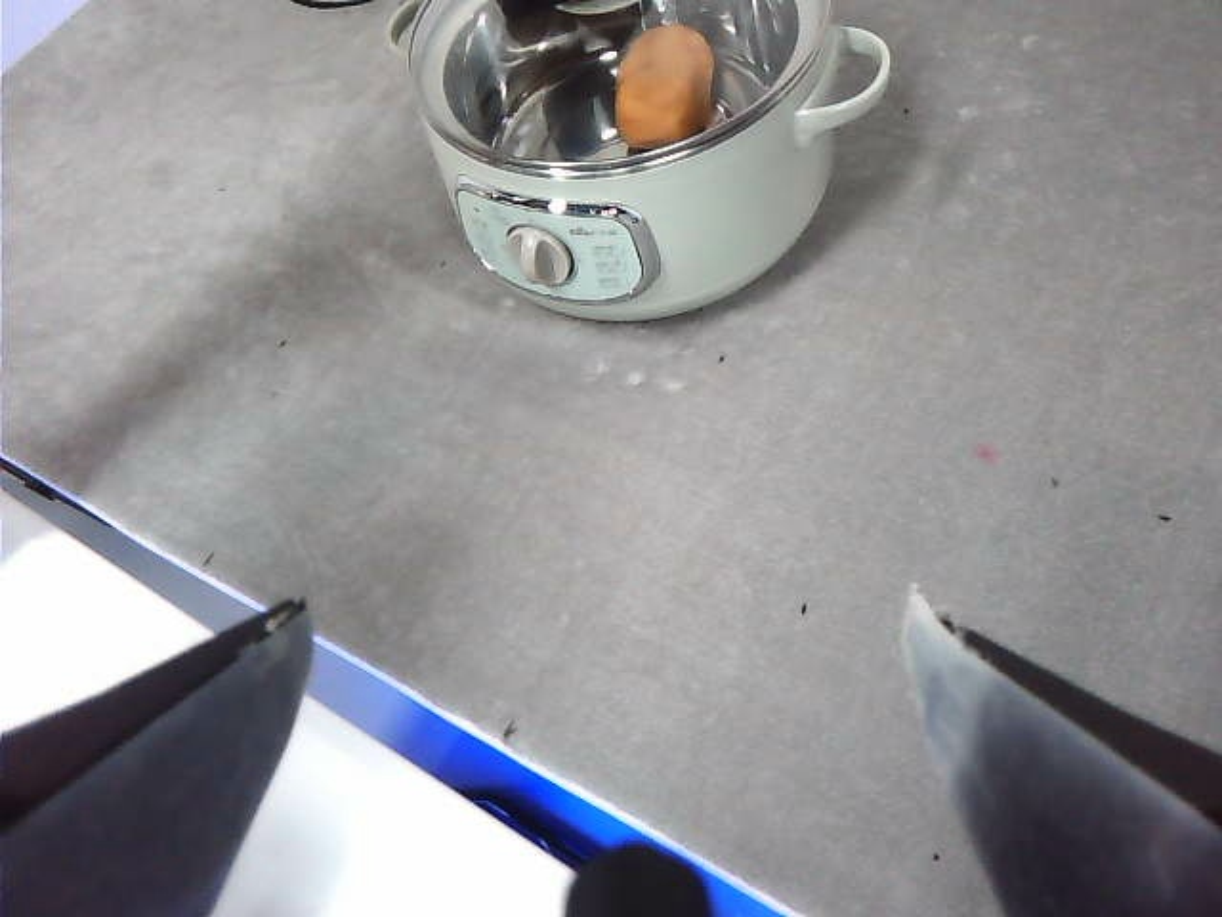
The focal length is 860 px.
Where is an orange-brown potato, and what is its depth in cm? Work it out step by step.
Pixel: (667, 86)
Opposite edges: (617, 87), (713, 87)
Size in the image = 713 - 617 = 96 px
Physical size: about 5.8 cm
Distance = focal length * physical size / size in the image = 860 * 5.8 / 96 = 52.0 cm
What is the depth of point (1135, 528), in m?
0.434
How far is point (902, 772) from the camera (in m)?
0.396
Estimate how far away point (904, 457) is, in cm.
47.4
